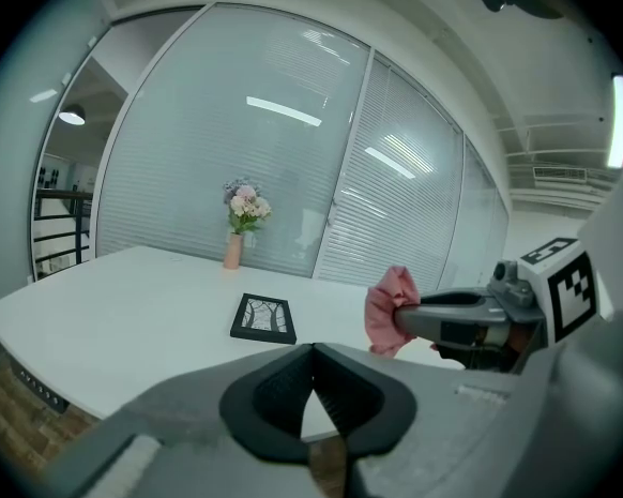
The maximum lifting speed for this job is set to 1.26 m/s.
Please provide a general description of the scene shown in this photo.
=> The photo shows a white table in an indoor space, set beside large glass panels with blinds. Several items rest on or are held above the table, and robotic grippers are visible in the foreground and at the right. Bright ceiling lights are reflected in the glass.
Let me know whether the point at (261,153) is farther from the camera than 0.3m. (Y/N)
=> Y.
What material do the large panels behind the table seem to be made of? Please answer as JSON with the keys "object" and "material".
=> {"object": "large panels behind the table", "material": "glass"}
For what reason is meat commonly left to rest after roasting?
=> Meat is commonly rested after roasting so that it retains more of its juices when it is carved.
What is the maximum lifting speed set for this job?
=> The maximum lifting speed for this job is set to 1.26 m/s.
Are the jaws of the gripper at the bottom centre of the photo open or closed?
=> The jaws appear to be closed, with their tips meeting.
